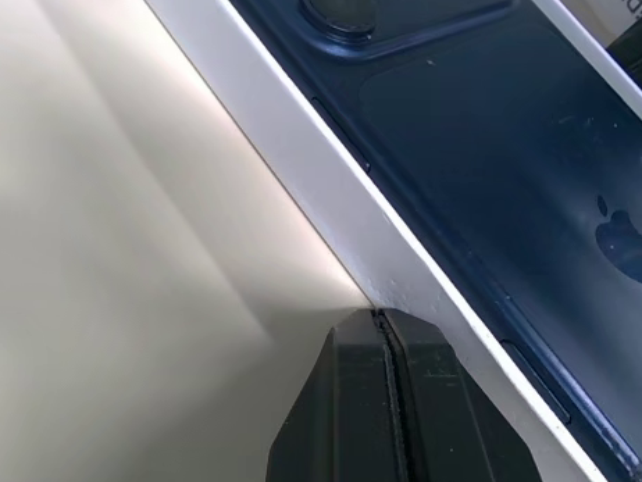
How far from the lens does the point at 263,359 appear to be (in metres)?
0.093

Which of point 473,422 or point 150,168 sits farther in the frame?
point 150,168

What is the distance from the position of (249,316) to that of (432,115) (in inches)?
1.93

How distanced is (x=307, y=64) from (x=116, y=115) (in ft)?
0.132

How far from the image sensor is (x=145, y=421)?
8.4 centimetres

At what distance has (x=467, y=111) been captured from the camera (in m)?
0.105

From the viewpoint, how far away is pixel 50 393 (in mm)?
81

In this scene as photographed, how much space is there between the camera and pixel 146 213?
0.339ft

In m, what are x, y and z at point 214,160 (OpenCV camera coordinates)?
(-0.021, -0.016, 0.108)

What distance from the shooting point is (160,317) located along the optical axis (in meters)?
0.094

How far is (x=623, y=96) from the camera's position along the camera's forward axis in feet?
0.415

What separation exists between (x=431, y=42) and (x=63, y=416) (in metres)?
0.095

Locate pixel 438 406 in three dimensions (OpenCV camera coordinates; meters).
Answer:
(0.014, 0.020, 0.064)

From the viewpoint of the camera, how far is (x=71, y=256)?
94 millimetres

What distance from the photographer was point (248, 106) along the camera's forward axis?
10.6cm

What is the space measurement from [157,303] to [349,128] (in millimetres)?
45

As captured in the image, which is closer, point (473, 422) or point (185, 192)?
point (473, 422)

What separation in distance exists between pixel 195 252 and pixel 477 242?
5.0 cm

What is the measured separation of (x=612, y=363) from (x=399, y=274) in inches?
1.47

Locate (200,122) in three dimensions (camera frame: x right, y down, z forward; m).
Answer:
(-0.024, -0.023, 0.110)

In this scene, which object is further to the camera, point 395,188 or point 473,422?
point 395,188
